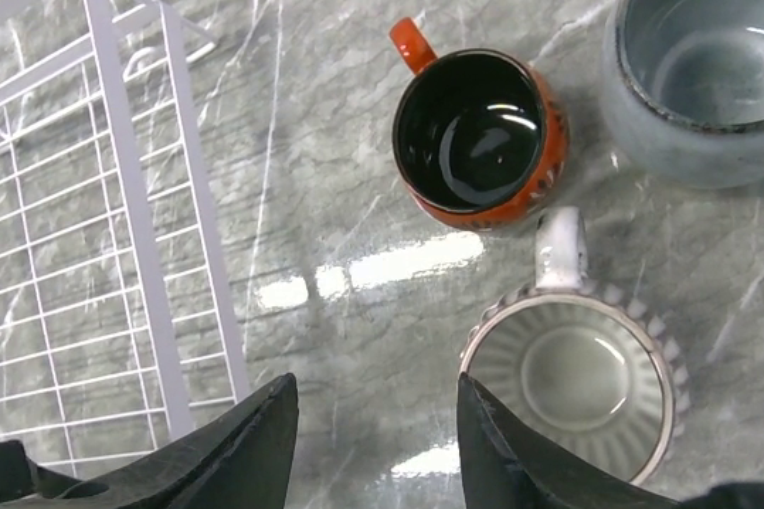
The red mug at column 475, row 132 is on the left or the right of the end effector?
Right
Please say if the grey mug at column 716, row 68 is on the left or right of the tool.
Right
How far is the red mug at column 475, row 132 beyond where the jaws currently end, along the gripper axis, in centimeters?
About 18.3 centimeters
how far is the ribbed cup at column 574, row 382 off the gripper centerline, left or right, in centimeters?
Right: 10.0 centimeters
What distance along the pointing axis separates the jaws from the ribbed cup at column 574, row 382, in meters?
About 0.082 meters
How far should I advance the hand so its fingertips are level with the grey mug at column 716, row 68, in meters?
About 0.175 meters
